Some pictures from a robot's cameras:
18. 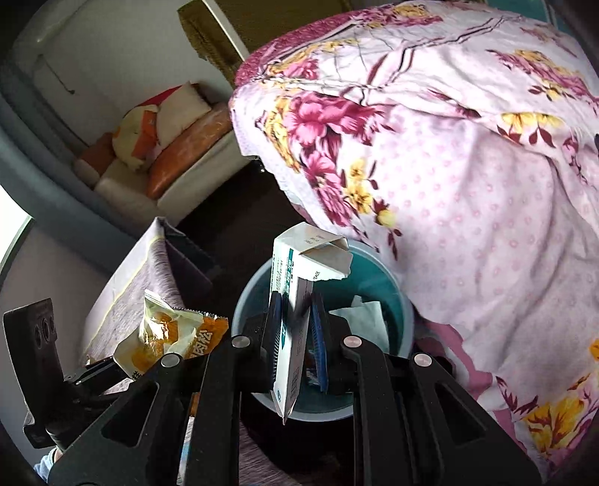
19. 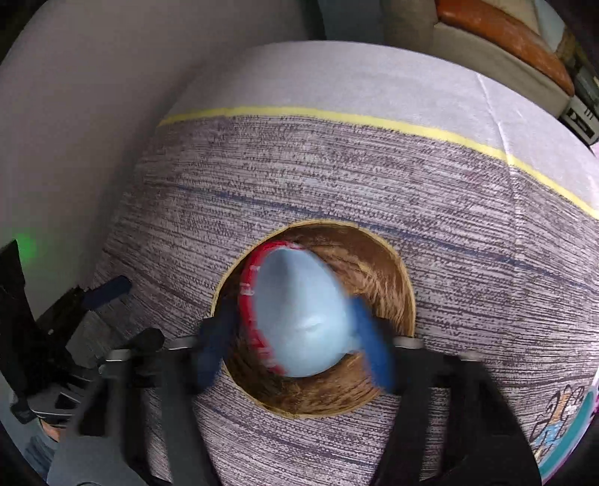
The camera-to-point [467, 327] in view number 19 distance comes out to eleven centimetres.
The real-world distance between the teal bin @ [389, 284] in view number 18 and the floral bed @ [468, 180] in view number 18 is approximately seventeen centimetres.
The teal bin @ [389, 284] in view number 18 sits twenty-six centimetres from the camera.
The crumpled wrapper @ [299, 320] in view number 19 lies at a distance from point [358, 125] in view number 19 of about fifteen centimetres.
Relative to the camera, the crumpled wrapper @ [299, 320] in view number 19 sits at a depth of eleven centimetres.
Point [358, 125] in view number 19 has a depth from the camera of seventeen centimetres.
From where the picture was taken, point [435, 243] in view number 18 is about thirteen centimetres away.
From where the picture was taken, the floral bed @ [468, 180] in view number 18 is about twelve centimetres away.
